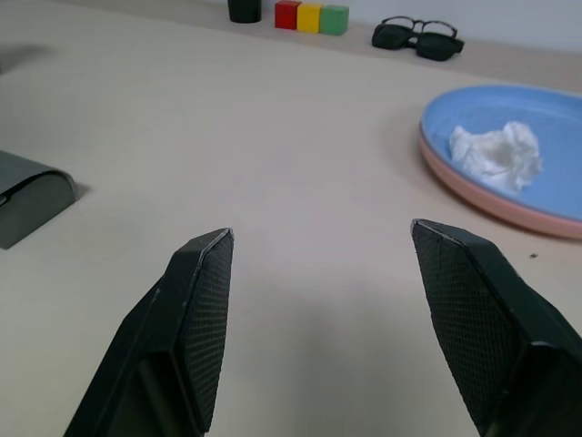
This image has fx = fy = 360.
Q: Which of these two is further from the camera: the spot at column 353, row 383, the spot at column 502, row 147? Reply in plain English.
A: The spot at column 502, row 147 is farther.
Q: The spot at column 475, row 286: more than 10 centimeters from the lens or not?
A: No
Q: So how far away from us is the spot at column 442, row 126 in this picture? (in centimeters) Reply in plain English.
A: Somewhere near 32.4 centimeters.
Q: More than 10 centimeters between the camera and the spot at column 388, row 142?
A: Yes
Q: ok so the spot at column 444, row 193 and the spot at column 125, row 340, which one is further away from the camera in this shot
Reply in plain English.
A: My answer is the spot at column 444, row 193.
